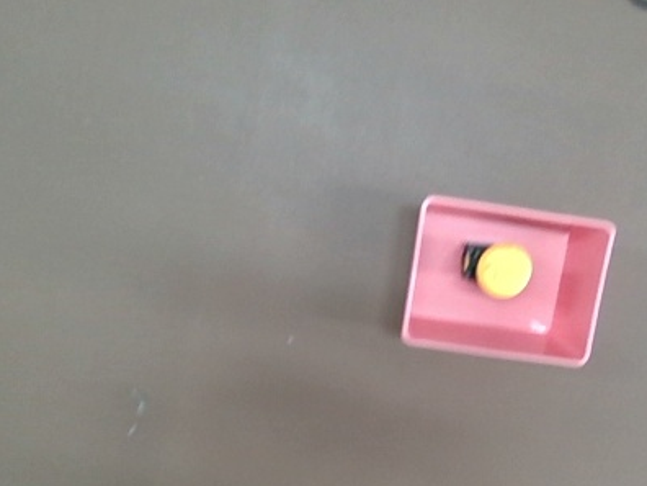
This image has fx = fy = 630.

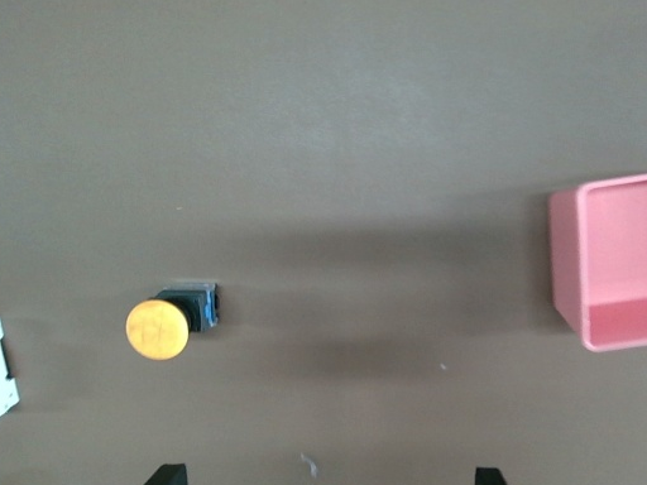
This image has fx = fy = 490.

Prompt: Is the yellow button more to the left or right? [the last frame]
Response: Left

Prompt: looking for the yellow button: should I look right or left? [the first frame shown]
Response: Right

